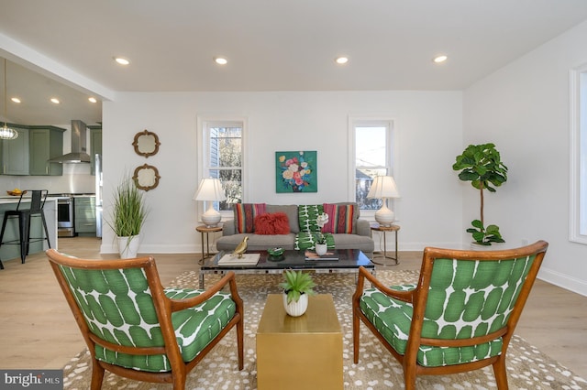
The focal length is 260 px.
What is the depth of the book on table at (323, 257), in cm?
252.7
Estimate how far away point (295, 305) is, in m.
1.346
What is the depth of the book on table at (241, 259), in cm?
242.4
